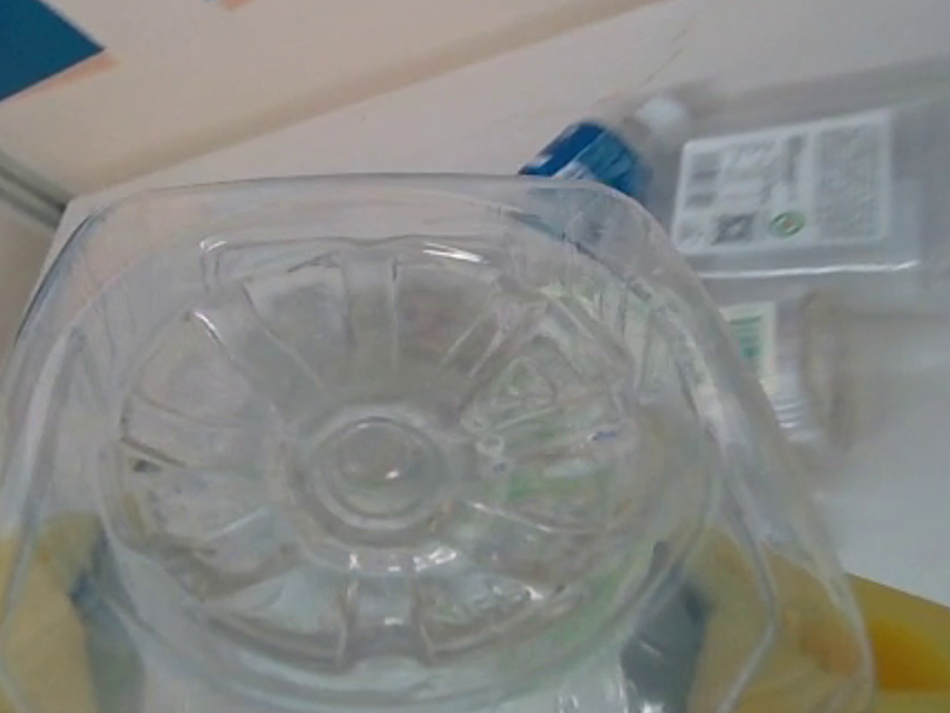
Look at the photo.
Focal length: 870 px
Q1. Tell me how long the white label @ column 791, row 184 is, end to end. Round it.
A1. 8 cm.

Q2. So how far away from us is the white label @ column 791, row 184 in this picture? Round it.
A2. 36 cm.

